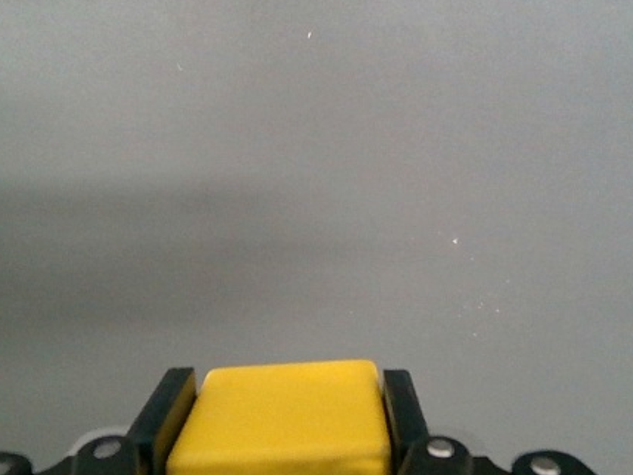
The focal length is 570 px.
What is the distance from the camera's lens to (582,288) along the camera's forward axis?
0.56 meters

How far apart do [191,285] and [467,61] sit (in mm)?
340

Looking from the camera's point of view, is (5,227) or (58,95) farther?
(5,227)

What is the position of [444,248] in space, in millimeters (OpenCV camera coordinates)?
(124, 10, 553)

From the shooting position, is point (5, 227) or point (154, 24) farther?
point (5, 227)

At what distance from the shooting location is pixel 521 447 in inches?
24.62

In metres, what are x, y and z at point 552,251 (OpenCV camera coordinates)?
(0.227, 0.013, 0.550)

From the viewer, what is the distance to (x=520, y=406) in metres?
0.61

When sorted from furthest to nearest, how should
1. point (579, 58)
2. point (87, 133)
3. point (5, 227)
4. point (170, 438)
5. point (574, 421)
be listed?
point (574, 421), point (5, 227), point (87, 133), point (579, 58), point (170, 438)

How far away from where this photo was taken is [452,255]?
556mm

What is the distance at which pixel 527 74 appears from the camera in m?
0.50

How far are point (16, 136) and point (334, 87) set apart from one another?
0.30 metres

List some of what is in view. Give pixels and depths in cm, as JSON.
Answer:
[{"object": "block", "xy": [275, 468], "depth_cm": 12.3}]

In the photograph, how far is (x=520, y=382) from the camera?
0.60 m

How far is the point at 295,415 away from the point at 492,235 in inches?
17.59

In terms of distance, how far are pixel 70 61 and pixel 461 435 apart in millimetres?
544

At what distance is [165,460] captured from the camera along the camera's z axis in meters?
0.14

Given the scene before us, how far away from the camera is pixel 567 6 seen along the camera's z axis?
18.71 inches
